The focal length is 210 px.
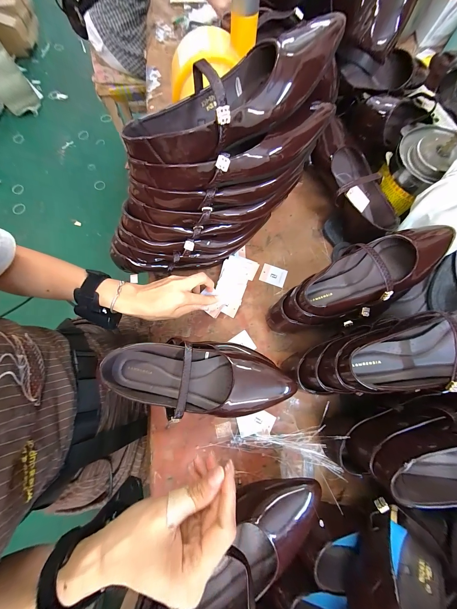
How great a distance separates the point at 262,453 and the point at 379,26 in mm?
617

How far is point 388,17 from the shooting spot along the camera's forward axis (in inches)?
10.34

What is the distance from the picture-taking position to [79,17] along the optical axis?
2.323 ft

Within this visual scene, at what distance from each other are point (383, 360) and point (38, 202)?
1997 millimetres

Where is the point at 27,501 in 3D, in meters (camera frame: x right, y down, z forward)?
(-0.191, 0.187, 0.200)

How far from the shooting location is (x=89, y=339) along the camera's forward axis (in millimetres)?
393

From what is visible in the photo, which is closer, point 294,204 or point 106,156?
point 294,204

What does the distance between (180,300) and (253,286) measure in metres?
0.160

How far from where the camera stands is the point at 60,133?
1.389 metres

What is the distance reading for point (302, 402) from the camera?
0.373m

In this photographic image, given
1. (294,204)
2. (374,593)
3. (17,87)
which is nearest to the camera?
(374,593)

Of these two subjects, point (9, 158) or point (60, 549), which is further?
point (9, 158)

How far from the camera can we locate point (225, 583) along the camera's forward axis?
0.270 meters

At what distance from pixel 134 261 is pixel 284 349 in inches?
12.32

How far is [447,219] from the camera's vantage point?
0.360 metres

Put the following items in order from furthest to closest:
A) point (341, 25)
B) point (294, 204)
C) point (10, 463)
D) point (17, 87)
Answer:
point (17, 87) > point (294, 204) > point (341, 25) > point (10, 463)

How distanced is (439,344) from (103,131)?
1982 millimetres

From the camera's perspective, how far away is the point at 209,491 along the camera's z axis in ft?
0.612

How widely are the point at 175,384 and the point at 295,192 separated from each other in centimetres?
46.8

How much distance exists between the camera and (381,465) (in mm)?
258

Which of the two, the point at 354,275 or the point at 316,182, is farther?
the point at 316,182

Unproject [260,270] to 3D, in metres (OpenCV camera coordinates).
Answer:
(0.064, -0.069, 0.430)

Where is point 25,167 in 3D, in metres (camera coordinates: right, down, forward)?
(-1.321, -0.895, 1.377)
